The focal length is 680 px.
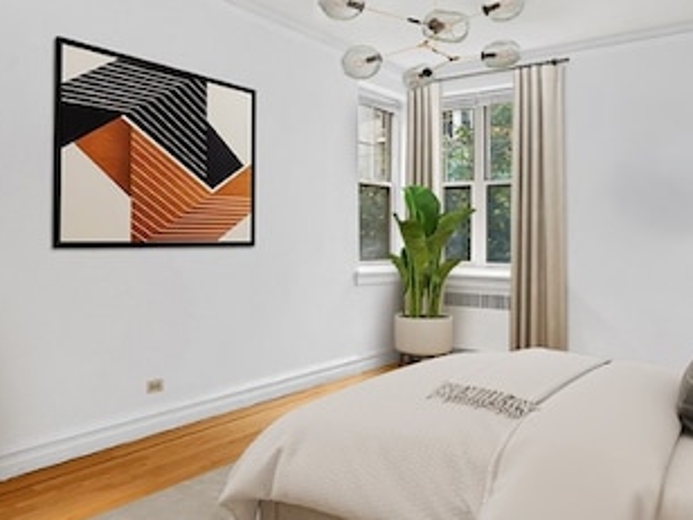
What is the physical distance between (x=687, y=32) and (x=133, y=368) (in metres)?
4.33

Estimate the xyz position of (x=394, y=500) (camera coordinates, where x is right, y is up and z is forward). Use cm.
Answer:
(14, -71, 204)

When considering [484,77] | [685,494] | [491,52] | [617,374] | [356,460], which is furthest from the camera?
[484,77]

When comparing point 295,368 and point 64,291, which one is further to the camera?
point 295,368

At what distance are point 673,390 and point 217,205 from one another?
266 cm

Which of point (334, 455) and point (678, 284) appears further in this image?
point (678, 284)

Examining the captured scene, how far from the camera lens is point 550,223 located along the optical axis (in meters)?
5.30

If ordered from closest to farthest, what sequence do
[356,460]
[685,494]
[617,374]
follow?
[685,494] → [356,460] → [617,374]

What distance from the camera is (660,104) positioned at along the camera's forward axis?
195 inches

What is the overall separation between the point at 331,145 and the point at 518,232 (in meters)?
1.64

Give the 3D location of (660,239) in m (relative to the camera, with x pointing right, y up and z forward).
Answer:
(2.24, 0.15, 4.99)

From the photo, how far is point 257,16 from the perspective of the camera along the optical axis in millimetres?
4395

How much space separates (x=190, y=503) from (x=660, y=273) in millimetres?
3740

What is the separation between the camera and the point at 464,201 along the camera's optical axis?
618 centimetres

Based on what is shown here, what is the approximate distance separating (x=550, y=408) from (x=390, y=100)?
4358mm

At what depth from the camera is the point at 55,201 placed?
323 centimetres

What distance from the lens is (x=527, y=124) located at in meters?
5.40

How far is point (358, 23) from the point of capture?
476cm

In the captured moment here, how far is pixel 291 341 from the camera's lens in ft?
15.8

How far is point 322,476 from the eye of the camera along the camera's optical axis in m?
2.18

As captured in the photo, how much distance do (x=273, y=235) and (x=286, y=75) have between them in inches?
44.5

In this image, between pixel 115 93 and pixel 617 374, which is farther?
pixel 115 93

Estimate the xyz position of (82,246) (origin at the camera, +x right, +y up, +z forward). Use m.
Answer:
(-1.35, 0.07, 3.36)
